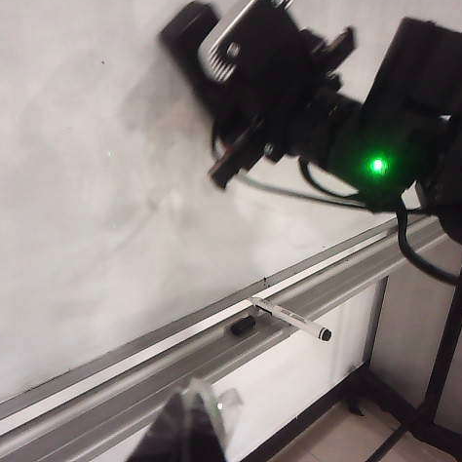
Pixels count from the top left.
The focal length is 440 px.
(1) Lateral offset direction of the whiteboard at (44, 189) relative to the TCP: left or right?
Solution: Left
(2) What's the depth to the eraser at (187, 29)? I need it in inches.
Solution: 14 inches
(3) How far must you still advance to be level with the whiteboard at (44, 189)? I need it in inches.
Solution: 10 inches
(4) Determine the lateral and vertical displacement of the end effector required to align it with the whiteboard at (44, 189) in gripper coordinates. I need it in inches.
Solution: Left 6 inches, then down 3 inches
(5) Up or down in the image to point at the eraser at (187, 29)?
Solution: Up
